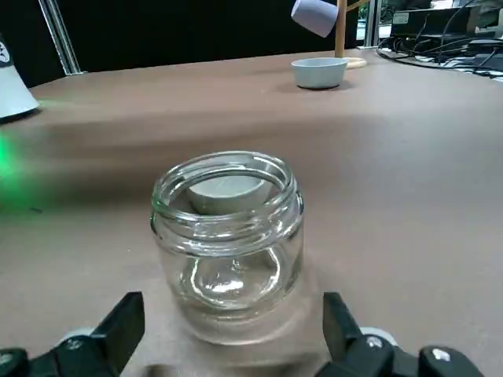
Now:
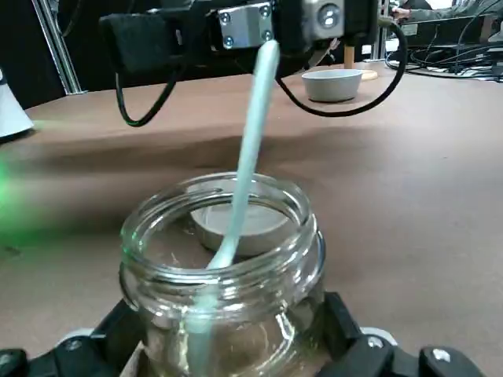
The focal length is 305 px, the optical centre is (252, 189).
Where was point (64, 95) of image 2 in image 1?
[64, 75]
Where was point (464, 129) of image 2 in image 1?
[429, 118]
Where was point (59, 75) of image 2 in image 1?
[59, 56]
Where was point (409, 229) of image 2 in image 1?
[360, 200]
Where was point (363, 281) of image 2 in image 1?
[315, 236]
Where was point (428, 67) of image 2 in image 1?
[416, 56]
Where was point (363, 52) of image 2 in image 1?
[357, 37]
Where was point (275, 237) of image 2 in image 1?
[249, 202]
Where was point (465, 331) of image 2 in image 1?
[380, 268]
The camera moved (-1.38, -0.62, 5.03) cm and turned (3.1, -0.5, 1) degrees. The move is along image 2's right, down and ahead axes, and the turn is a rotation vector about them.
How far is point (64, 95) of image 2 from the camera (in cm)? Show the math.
In image 1: (64, 75)
Lens distortion: small
Corrected for the turn = (64, 75) rotated by (-3.1, 0.5, -1) degrees = (69, 97)
Parallax in x = 69 − 64 = 5 px, too small to triangulate
Depth ≈ 111.7 cm
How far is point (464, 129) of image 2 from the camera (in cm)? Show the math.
In image 1: (429, 118)
Lens distortion: small
Corrected for the turn = (429, 118) rotated by (-3.1, 0.5, -1) degrees = (429, 132)
Parallax in x = 429 − 464 = -35 px
Pixels from centre = 429 − 252 = 177 px
Depth = (focal length × move right − pixels from centre × move ahead) / parallax = (305 × (-1.38) − 177 × 5.03) / (-35) = (-420.9 − 890.31) / (-35) = -1311.21 / (-35) = 37.5 cm
